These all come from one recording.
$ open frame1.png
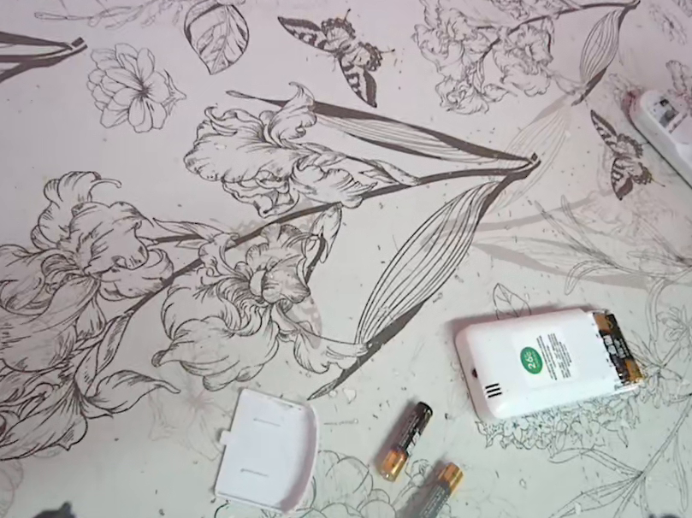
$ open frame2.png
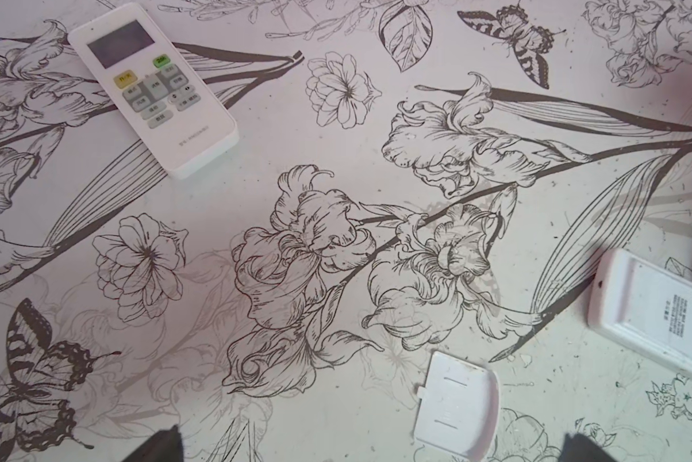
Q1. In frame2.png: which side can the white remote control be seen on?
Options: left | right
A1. left

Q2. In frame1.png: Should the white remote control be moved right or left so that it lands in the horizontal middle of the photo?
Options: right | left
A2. left

